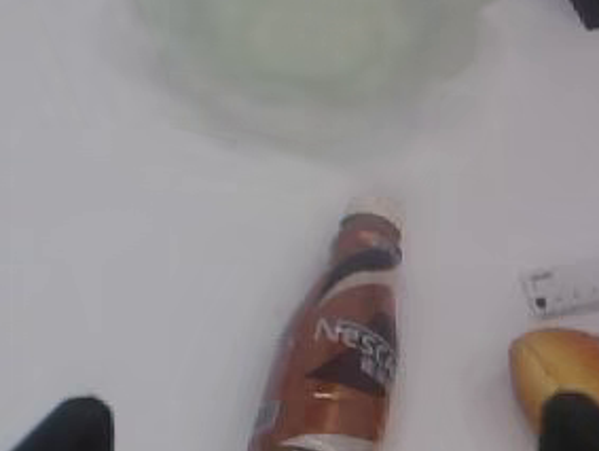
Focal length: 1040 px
Question: How far is the surface at <121, 92> from me, looking through this camera? Report lengths in mm.
Answer: About 630 millimeters

Question: Tell me the distance from the viewpoint to the surface at <437, 413>. Report lengths in mm.
Answer: About 521 millimeters

Question: depth from camera for the surface at <502, 303>
Report lengths in mm.
Answer: About 558 millimeters

